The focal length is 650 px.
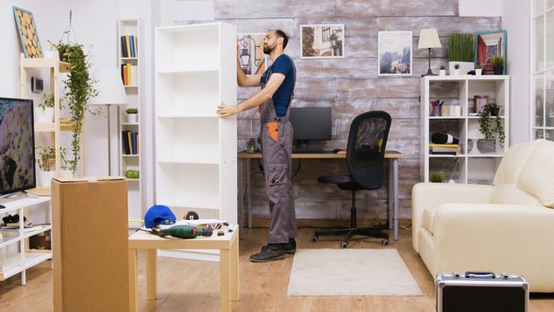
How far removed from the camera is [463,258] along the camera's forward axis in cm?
372

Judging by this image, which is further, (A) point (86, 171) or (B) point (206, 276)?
(A) point (86, 171)

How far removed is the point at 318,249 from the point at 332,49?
2125mm

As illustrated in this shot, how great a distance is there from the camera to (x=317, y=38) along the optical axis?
21.2 ft

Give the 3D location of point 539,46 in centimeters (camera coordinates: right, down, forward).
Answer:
(213, -89, 530)

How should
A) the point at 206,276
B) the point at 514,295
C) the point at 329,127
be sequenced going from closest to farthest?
the point at 514,295 < the point at 206,276 < the point at 329,127

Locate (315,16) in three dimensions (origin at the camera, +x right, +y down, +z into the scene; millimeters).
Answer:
(381, -1378, 6453)

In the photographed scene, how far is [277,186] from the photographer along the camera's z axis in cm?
500

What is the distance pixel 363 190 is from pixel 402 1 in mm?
1916

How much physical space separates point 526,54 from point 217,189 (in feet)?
9.37

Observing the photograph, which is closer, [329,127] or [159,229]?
[159,229]

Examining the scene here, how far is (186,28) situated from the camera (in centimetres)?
507

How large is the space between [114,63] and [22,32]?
1.34m

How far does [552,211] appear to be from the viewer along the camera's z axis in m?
3.68

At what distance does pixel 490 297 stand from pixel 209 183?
117 inches

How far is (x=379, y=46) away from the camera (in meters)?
6.41

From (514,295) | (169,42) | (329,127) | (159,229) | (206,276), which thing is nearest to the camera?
(514,295)

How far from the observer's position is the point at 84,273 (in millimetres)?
2843

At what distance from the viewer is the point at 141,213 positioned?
6.37m

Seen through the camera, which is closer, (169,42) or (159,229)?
(159,229)

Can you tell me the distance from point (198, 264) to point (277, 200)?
2.48 ft

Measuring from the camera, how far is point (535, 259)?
12.1 feet

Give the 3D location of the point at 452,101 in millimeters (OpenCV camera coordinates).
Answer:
(1706, -527, 6359)
